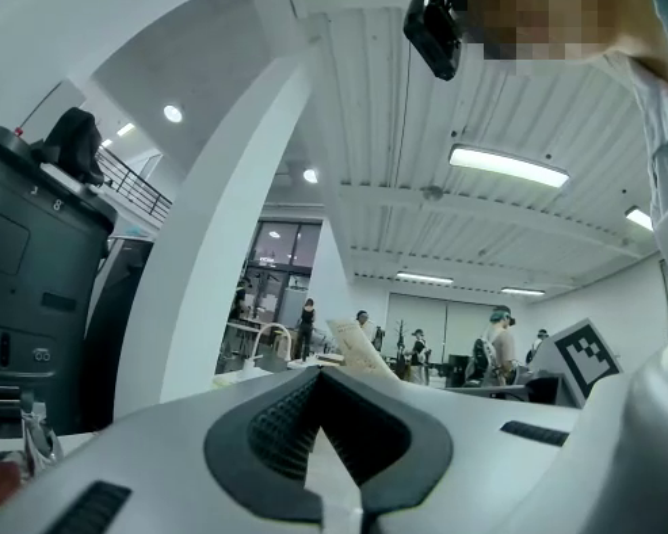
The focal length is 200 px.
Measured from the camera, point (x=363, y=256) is 4.10 m away.
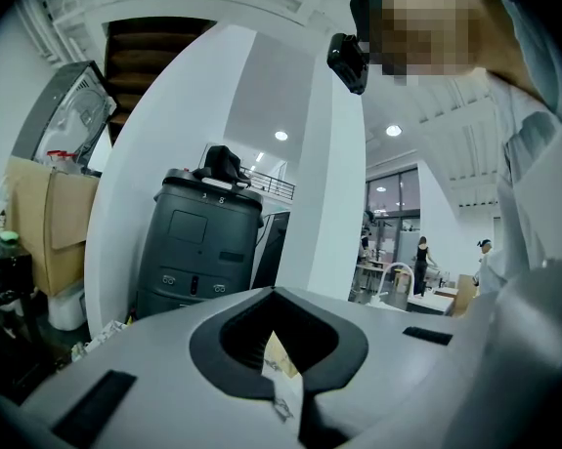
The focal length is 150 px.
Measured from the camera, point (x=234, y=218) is 0.66 m away.
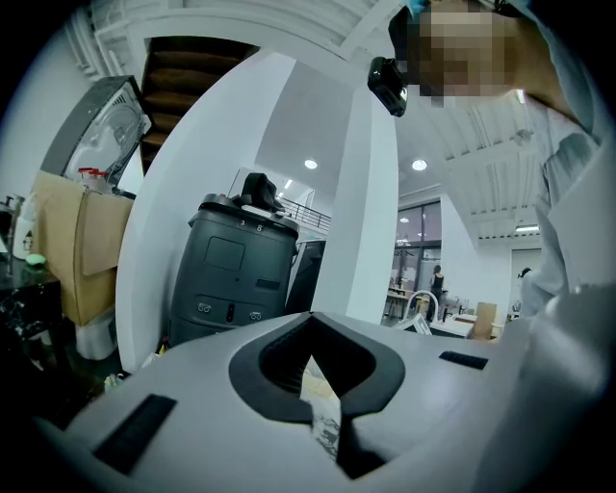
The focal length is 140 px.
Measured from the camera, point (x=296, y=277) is 1.11 m away.
